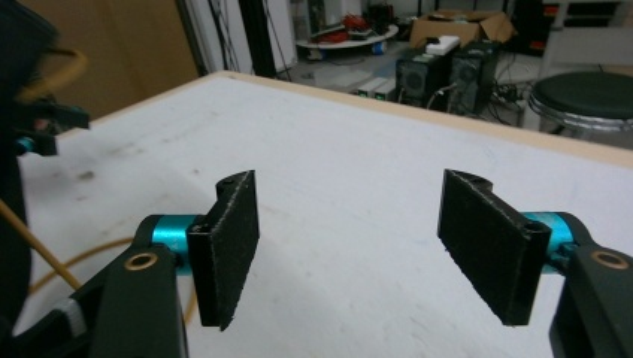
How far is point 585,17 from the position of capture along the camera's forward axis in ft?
7.130

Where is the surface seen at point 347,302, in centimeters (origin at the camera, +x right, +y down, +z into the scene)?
(2.3, 9.1, 24.0)

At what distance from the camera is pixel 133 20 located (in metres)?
1.722

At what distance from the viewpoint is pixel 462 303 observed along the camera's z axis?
9.02 inches

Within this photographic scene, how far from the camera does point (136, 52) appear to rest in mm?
1782

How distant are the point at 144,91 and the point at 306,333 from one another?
6.632ft

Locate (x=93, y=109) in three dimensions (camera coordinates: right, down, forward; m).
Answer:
(-1.209, -0.375, 1.748)

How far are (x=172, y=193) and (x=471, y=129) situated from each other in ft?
1.239

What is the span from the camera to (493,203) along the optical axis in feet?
0.262

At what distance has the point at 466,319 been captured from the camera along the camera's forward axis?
219 mm

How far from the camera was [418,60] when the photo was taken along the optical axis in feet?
5.080

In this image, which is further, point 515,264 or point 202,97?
point 202,97

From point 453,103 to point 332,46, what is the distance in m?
1.552

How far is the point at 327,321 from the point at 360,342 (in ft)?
0.088

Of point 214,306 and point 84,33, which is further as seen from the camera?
point 84,33

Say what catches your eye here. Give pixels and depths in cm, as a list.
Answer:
- black stool [585,96]: 88.4 cm

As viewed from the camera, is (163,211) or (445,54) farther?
(445,54)

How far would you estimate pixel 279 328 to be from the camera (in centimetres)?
22.8
